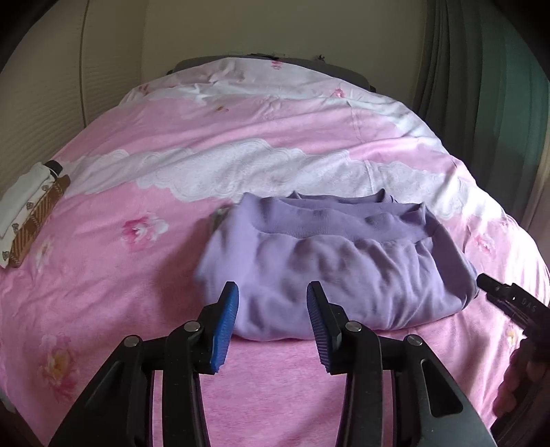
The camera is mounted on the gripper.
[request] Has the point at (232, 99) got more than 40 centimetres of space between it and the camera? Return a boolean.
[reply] true
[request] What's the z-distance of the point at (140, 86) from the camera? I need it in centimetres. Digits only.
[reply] 67.5
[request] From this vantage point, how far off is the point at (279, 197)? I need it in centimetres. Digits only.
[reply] 30.9
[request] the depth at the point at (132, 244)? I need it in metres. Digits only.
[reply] 0.213
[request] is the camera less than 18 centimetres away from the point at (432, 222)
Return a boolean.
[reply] false
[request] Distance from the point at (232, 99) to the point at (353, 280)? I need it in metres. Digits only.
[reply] 0.550
